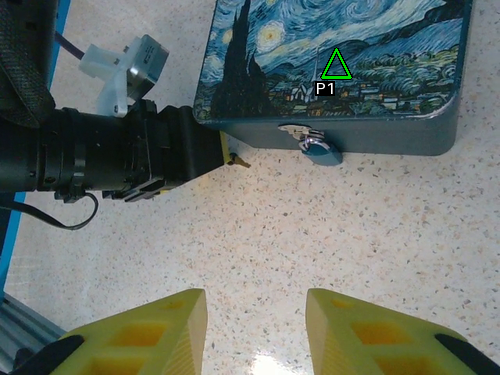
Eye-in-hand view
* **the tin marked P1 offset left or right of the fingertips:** right 5 cm
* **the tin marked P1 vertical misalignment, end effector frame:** up 6 cm
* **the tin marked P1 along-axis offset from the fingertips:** 12 cm
